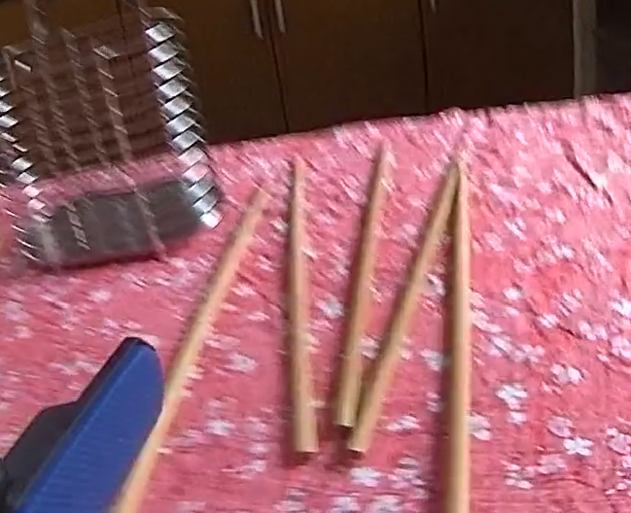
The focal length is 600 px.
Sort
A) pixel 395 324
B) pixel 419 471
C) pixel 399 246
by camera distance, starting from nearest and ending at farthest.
pixel 419 471, pixel 395 324, pixel 399 246

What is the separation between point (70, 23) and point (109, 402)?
1.49 m

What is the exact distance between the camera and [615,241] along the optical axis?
0.972 feet

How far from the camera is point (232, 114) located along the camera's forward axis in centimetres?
149.3

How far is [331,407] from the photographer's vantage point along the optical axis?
0.792 feet

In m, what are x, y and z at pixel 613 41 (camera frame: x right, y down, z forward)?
(0.624, -0.450, 1.094)

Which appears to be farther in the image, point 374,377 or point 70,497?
point 374,377

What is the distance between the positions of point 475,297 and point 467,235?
0.165 feet

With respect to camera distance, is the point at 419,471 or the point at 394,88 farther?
the point at 394,88

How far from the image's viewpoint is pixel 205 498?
0.697 ft

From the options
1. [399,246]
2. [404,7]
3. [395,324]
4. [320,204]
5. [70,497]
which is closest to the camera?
[70,497]

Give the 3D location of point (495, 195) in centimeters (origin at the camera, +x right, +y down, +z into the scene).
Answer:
(11.0, -3.7, 35.6)

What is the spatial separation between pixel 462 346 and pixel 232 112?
133.2cm

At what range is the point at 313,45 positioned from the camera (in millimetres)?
1396

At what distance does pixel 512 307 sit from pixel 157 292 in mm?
189

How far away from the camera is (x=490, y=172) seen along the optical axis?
1.246 ft

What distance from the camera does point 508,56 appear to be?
141.8 centimetres

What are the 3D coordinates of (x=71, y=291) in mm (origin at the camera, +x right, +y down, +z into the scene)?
(-148, 24, 341)

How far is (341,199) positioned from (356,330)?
0.13 metres

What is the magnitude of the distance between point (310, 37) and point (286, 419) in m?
1.29

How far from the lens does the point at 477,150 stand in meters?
0.41

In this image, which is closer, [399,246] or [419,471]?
[419,471]

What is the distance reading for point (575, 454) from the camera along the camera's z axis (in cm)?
19.7
